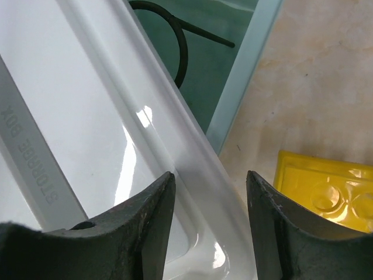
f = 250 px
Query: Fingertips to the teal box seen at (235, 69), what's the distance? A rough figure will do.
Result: 0.07 m
